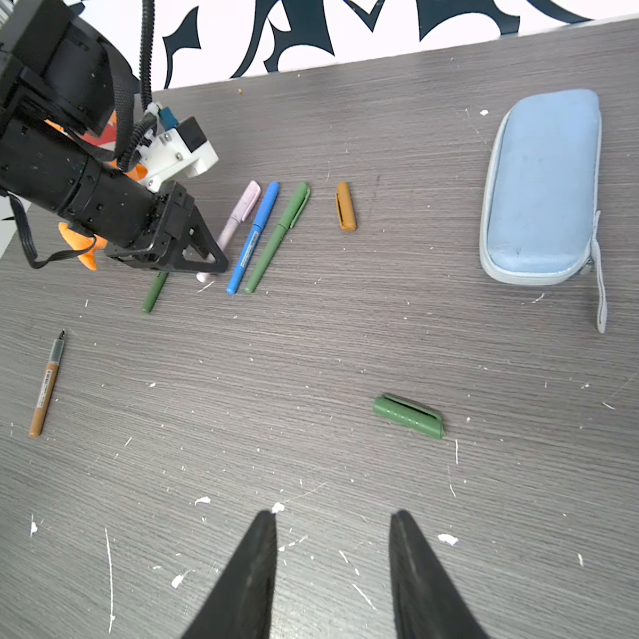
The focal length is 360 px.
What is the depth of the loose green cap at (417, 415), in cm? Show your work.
Physical size ≈ 5.8 cm
Opposite edges: (375, 399), (445, 427)
Size in pixels = √((445 - 375)² + (427 - 399)²) = 75 px
Depth = focal length × physical size / size in pixels = 360 × 5.8 / 75 = 27.8 cm
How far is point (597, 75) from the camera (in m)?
0.360
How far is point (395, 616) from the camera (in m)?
0.087
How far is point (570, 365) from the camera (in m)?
0.272
